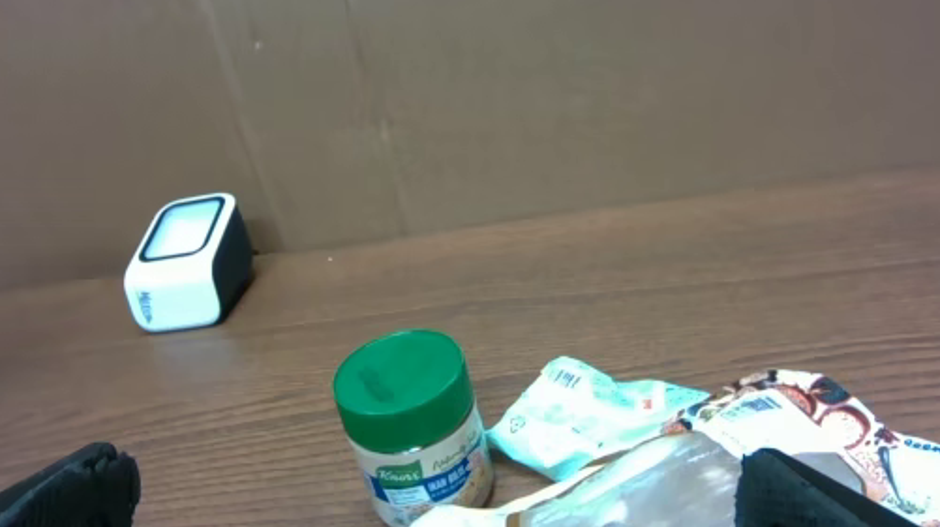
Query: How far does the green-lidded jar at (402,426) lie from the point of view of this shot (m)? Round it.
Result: ~0.27m
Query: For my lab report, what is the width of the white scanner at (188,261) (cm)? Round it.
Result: ~12cm
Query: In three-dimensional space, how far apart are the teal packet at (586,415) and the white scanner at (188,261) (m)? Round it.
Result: ~0.39m
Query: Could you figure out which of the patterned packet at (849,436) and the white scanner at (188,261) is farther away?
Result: The white scanner
